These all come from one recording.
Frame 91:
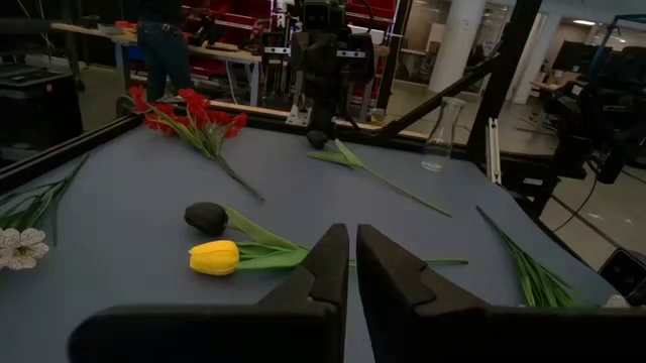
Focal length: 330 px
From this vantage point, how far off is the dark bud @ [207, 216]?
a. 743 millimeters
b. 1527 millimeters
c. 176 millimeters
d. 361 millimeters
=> d
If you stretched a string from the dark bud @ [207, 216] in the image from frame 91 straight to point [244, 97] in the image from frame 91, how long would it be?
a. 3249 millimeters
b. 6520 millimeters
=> a
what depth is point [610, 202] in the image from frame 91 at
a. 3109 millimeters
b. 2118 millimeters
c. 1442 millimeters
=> a
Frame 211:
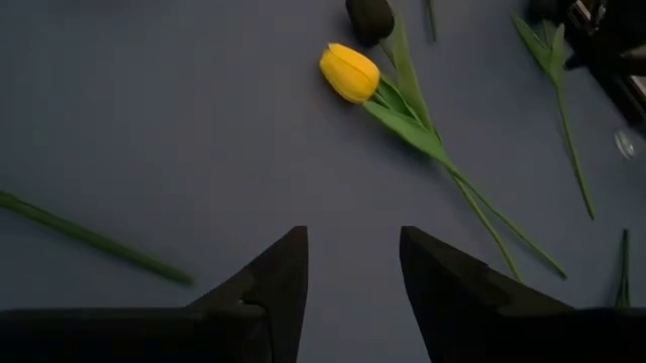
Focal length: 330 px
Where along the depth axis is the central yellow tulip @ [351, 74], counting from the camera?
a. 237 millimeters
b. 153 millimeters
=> a
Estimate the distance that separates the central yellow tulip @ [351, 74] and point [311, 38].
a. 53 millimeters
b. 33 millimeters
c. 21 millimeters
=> a
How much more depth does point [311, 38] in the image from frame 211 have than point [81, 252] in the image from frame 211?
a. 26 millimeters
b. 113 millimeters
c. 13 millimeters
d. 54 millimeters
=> b
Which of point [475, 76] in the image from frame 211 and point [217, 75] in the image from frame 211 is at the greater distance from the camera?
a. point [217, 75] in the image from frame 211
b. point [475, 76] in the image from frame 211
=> b
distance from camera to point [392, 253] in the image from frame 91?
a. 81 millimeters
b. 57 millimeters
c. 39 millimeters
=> a
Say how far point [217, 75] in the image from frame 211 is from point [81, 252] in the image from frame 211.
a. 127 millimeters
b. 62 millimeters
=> a
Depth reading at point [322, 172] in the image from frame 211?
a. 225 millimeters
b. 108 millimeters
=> a
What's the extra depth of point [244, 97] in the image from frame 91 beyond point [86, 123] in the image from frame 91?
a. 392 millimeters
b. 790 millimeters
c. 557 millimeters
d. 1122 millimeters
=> c
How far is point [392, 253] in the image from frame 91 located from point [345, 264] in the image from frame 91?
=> 13 millimeters.
